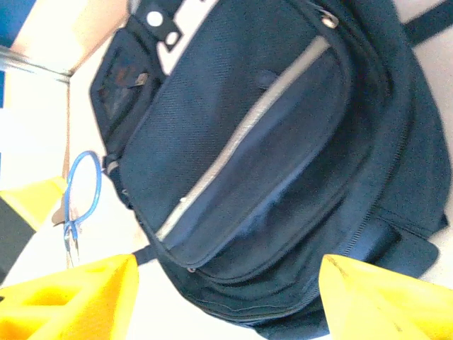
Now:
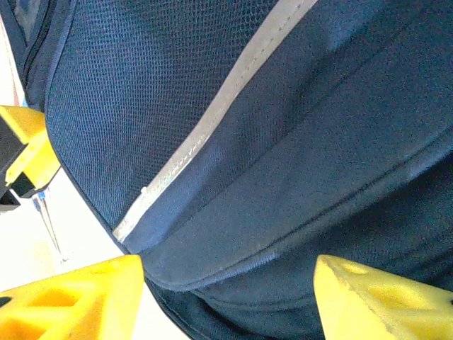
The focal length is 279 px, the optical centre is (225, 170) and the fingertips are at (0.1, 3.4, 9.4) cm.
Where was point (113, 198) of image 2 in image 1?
[161, 208]
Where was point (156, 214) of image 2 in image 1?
[187, 216]
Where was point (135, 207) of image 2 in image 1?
[175, 213]
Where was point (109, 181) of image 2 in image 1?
[159, 198]
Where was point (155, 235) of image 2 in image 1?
[186, 230]
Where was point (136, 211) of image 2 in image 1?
[176, 215]
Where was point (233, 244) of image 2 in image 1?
[227, 224]
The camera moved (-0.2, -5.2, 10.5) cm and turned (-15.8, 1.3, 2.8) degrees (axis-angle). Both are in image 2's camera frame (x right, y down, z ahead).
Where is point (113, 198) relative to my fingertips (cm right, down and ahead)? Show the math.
Match in image 1: (161, 208)
Lens distortion: small
With the camera's turn undone = (161, 208) rotated by (15.8, -1.3, -2.8) degrees = (154, 134)
Parallax in y = 134 − 198 = -64 px
Pixels from centre = 134 − 170 = -36 px
Depth = (focal length × move down − pixels from centre × move ahead) / parallax = (279 × (-5.2) − (-36) × 10.5) / (-64) = (-1450.8 − (-378)) / (-64) = -1072.8 / (-64) = 16.8 cm
Right of the camera = (x − centre x) × depth / focal length = (113 − 225) × 16.8 / 279 = -6.7 cm
Down from the camera = (y − centre y) × depth / focal length = (198 − 170) × 16.8 / 279 = 1.7 cm
Offset = (right, down, depth) − fingertips = (-6.7, 1.7, 16.8) − (0.1, 3.4, 9.4) = (-6.8, -1.7, 7.4) cm
Is that point where the fingertips would close? no
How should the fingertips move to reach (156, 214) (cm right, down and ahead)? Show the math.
Match in image 1: (187, 216)
Lens distortion: small
With the camera's turn undone = (187, 216) rotated by (15.8, -1.3, -2.8) degrees = (181, 141)
Parallax in y = 141 − 214 = -73 px
Pixels from centre = 141 − 170 = -29 px
Depth = (focal length × move down − pixels from centre × move ahead) / parallax = (279 × (-5.2) − (-29) × 10.5) / (-73) = (-1450.8 − (-304.5)) / (-73) = -1146.3 / (-73) = 15.7 cm
Right of the camera = (x − centre x) × depth / focal length = (156 − 225) × 15.7 / 279 = -3.9 cm
Down from the camera = (y − centre y) × depth / focal length = (214 − 170) × 15.7 / 279 = 2.5 cm
Offset = (right, down, depth) − fingertips = (-3.9, 2.5, 15.7) − (0.1, 3.4, 9.4) = (-4.0, -0.9, 6.3) cm
Is that point where the fingertips would close? no
